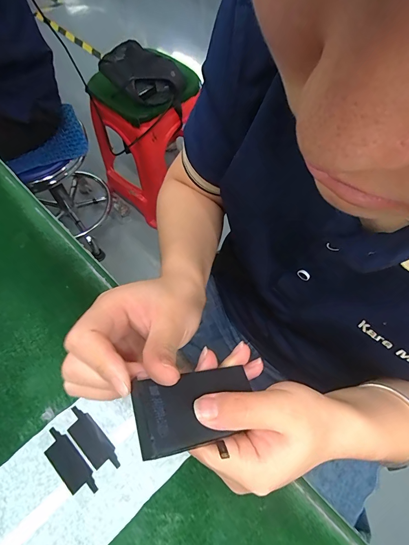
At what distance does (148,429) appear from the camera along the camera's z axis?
0.161 meters

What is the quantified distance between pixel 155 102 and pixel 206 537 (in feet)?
3.079

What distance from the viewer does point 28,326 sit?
0.935 feet

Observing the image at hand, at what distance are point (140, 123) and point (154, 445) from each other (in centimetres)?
89.2

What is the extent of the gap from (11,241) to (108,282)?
4.53 inches

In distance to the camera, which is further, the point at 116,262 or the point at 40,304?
the point at 116,262

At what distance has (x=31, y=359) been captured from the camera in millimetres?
271

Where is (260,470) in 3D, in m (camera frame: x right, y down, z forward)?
(0.029, 0.105, 0.169)

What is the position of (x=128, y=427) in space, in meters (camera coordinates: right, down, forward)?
(-0.058, 0.118, 0.244)

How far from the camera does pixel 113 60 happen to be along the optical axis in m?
0.910

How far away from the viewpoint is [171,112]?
0.914m

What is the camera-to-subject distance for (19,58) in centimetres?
69.7

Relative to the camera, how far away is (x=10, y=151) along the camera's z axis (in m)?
0.812

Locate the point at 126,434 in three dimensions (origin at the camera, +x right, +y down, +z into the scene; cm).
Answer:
(-5.9, 12.2, 24.3)

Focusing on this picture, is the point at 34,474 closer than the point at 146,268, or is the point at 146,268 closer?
the point at 34,474

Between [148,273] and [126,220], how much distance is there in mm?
225

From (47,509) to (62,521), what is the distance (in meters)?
0.013

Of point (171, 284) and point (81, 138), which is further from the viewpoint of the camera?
point (81, 138)

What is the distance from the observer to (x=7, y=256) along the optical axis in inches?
12.61

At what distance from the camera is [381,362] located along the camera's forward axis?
0.970ft

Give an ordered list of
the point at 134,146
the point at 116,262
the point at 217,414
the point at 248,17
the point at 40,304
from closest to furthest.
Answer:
1. the point at 217,414
2. the point at 248,17
3. the point at 40,304
4. the point at 134,146
5. the point at 116,262

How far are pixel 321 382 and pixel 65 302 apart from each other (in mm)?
301

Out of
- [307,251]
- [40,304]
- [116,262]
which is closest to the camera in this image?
[307,251]
